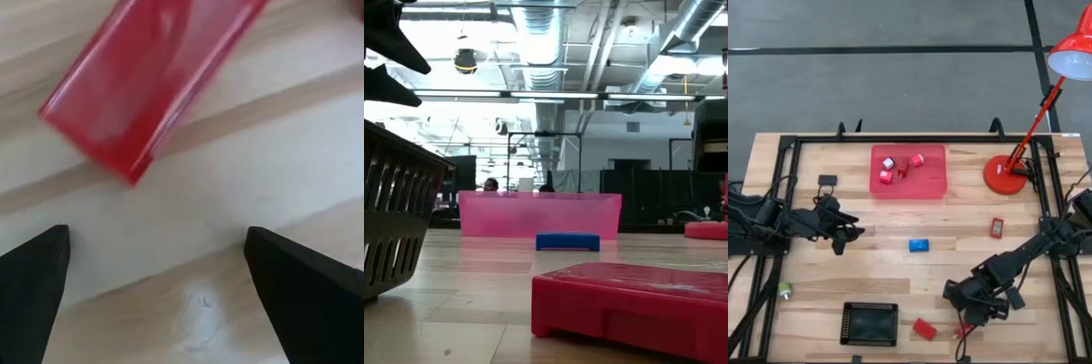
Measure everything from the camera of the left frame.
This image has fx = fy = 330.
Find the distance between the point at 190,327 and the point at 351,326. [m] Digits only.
0.054
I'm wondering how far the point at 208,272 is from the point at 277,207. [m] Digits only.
0.032
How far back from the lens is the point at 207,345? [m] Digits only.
0.111
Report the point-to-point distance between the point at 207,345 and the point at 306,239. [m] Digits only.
0.049
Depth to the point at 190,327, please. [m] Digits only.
0.110
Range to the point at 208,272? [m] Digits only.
0.112
